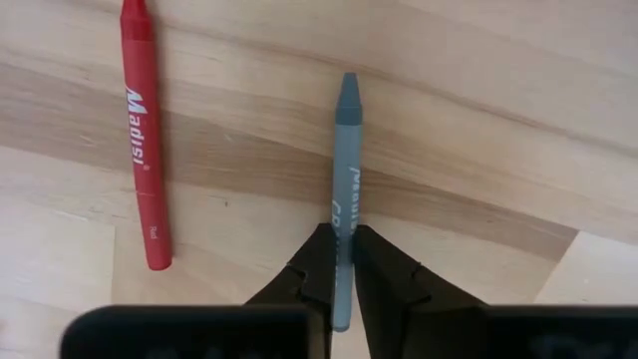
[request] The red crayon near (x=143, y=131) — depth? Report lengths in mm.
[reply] 94
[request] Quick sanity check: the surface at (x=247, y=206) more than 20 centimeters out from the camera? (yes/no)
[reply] No.
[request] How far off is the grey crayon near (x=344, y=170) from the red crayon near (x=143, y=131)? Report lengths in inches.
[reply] 2.3
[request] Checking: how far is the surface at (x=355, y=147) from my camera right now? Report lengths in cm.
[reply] 9.1
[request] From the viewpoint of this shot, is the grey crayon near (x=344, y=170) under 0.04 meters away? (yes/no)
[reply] No.
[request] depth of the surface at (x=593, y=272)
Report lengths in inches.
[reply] 4.2
